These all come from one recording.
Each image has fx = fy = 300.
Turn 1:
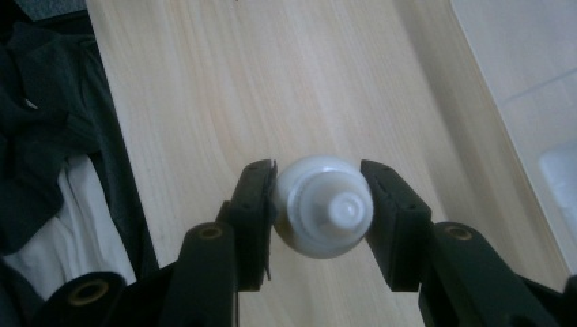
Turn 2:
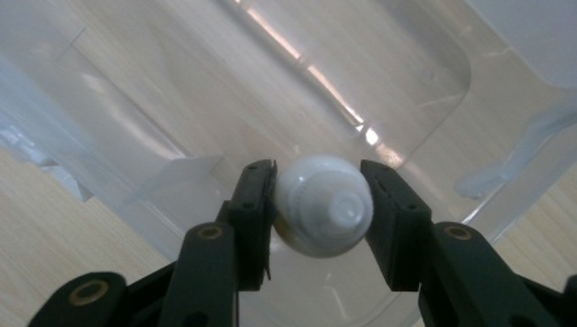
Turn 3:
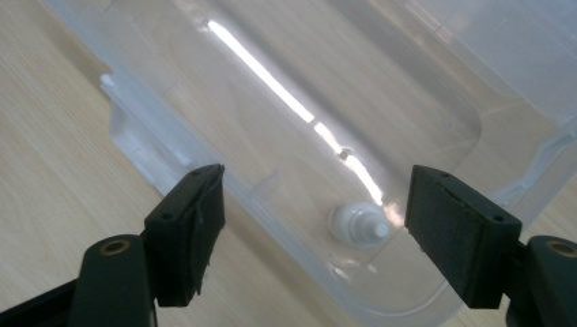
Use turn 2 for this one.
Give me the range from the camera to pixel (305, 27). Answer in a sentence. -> I'd say 7.7in.
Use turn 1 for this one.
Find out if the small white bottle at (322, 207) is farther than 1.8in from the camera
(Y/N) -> Y.
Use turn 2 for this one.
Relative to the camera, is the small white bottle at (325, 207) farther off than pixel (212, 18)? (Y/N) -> N.
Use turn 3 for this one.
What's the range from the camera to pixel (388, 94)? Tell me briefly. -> 9.7in, roughly.
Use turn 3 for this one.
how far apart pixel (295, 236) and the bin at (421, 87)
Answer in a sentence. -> My estimate is 6.3in.
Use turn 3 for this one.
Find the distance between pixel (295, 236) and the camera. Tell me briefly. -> Close to 9.0in.
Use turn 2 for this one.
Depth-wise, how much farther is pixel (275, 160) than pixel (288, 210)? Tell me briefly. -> Looks like 4.5in.
